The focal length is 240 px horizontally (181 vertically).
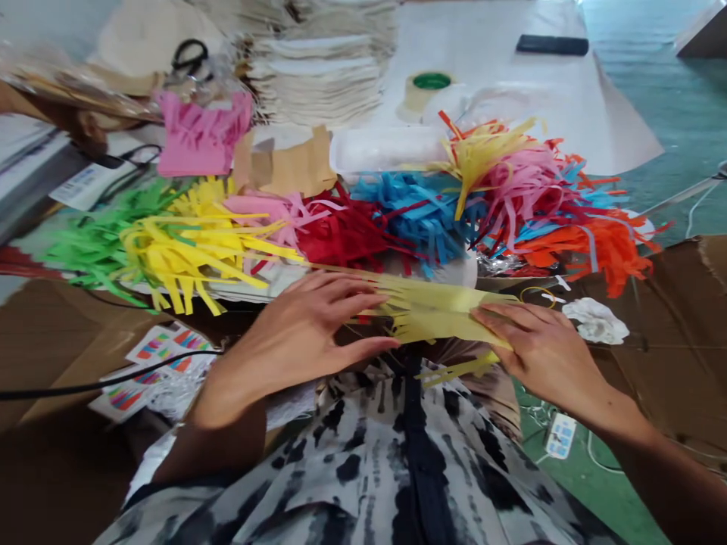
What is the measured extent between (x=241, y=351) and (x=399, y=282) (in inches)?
8.67

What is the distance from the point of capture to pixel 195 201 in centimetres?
46.7

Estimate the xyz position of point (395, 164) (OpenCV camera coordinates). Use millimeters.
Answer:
(60, -265, 438)

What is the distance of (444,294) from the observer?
13.20 inches

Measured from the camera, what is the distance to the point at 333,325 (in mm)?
207

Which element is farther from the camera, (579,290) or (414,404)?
(579,290)

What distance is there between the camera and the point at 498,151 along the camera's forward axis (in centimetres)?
30.0

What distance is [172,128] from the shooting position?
0.515 meters

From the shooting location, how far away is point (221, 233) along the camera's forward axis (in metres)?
0.400

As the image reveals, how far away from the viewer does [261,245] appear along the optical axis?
1.299ft

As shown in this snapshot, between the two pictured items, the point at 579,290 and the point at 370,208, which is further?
the point at 579,290

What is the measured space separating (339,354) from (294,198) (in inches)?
13.30

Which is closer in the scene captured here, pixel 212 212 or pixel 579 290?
pixel 212 212

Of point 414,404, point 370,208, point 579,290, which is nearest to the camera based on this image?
point 370,208

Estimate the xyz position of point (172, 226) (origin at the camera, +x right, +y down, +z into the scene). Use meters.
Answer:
(-0.294, -0.093, 0.399)

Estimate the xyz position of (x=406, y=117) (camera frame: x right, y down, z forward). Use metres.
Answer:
(0.092, -0.432, 0.497)

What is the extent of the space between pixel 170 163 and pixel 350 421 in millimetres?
681

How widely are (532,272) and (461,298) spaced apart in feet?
2.606

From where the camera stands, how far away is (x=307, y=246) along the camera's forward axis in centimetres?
37.8

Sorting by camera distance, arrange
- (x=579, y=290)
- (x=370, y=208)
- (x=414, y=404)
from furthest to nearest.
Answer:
(x=579, y=290)
(x=414, y=404)
(x=370, y=208)

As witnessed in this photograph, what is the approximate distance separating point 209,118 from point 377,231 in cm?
53.5

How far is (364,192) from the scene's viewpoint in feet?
1.203

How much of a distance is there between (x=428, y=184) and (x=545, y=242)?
21.0 centimetres
